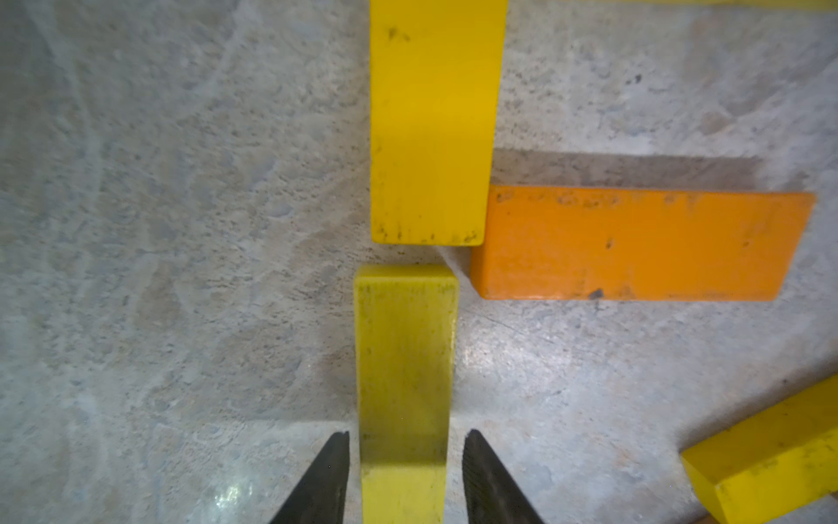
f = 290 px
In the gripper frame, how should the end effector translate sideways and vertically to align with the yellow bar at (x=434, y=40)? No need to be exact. right by 0.01 m; up by 0.10 m
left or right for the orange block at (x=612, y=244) right
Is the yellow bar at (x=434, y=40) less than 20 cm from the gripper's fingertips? yes
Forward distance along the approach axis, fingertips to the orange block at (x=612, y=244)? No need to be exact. ~0.01 m
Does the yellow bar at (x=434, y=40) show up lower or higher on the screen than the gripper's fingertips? higher
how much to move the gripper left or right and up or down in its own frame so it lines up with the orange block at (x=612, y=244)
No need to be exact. right by 0.05 m; up by 0.06 m
